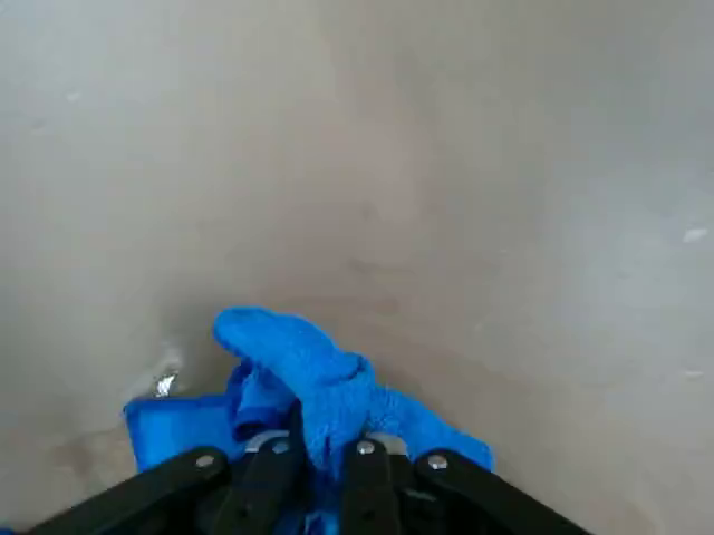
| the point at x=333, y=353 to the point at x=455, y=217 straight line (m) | 0.10 |
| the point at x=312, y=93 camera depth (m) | 0.19 |
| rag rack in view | no |
